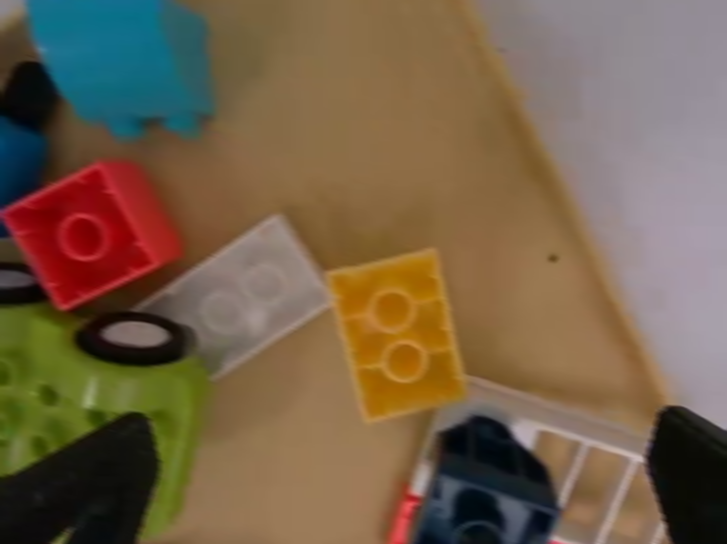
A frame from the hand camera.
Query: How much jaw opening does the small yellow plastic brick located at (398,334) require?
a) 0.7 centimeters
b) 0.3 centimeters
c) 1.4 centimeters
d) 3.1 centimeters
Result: d
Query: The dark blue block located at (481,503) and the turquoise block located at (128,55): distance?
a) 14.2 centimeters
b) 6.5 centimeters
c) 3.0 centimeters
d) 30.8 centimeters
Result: a
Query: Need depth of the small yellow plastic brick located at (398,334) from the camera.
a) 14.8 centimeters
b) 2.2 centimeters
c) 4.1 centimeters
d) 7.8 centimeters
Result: a
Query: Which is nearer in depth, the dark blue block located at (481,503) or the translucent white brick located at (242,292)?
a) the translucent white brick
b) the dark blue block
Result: b
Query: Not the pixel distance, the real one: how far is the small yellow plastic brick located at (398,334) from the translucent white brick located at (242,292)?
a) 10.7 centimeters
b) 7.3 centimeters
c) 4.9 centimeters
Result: c
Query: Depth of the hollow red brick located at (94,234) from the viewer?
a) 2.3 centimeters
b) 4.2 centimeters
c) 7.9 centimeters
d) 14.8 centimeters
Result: d
